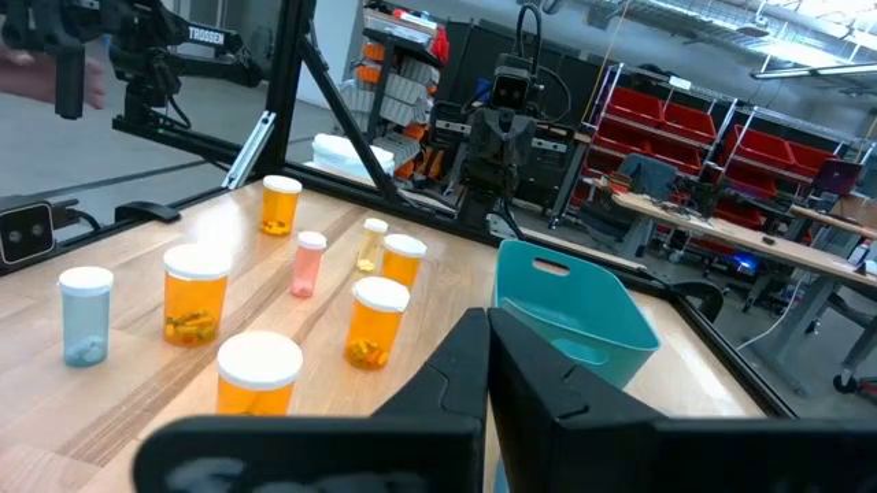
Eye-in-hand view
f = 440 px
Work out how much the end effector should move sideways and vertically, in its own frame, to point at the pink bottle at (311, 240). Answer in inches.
left by 5.3 in and down by 3.3 in
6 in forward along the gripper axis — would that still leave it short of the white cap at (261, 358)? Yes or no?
no
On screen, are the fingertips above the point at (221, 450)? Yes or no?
yes
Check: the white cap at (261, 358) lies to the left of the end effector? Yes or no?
yes
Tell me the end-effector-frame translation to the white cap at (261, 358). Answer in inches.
left by 4.4 in, down by 3.4 in and forward by 4.4 in
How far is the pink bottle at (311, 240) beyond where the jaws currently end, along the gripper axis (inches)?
11.8 in
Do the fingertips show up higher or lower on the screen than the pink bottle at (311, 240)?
lower
